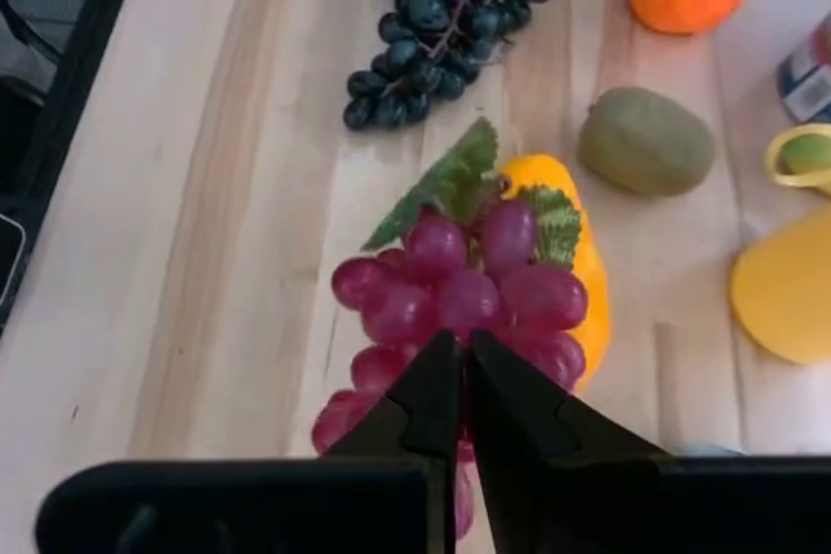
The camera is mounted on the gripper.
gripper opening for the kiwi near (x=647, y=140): 0.048 meters
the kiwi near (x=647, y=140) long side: 0.067 meters
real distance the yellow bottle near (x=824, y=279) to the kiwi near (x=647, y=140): 0.100 meters
